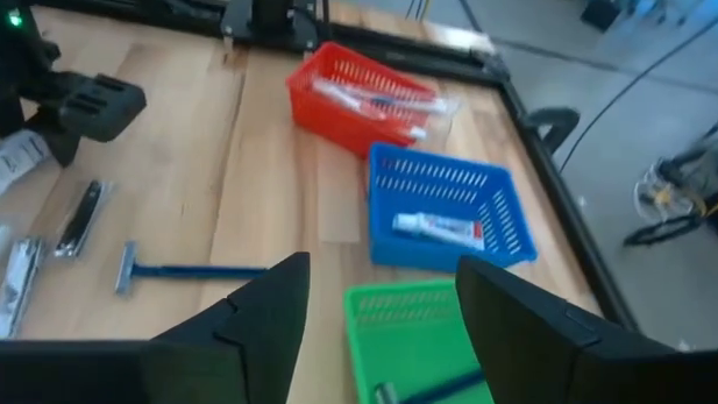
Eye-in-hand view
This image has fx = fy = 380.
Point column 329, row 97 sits 0.42 m from the camera.
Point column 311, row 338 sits 0.30 m from the camera.
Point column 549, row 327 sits 0.06 m from the camera.
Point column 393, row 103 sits 0.43 m from the camera.
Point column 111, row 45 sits 0.44 m from the camera.
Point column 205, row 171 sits 0.37 m from the camera.
